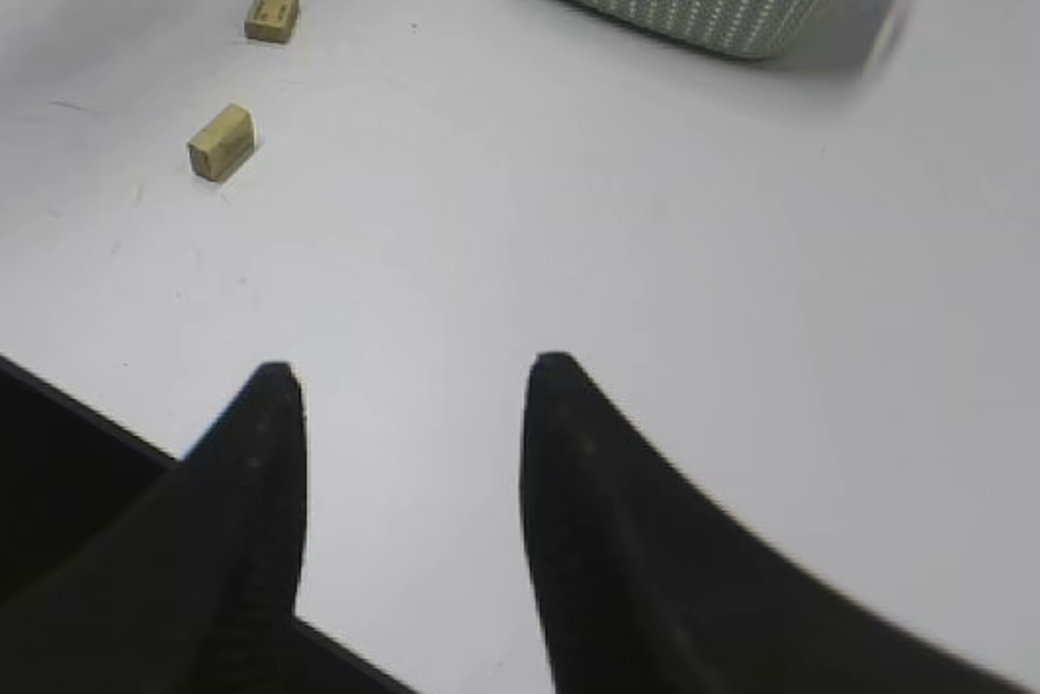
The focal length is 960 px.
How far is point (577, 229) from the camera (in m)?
0.43
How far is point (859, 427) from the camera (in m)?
0.38
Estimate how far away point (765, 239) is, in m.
0.43
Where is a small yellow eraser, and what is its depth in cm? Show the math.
Pixel: (221, 143)
Edges: (196, 173), (251, 117)
Size in the image = √((251 - 196)² + (173 - 117)²) = 78 px
Real size ≈ 3.6 cm
Distance from the camera = focal length · real size / size in the image = 960 · 3.6 / 78 = 44.3 cm
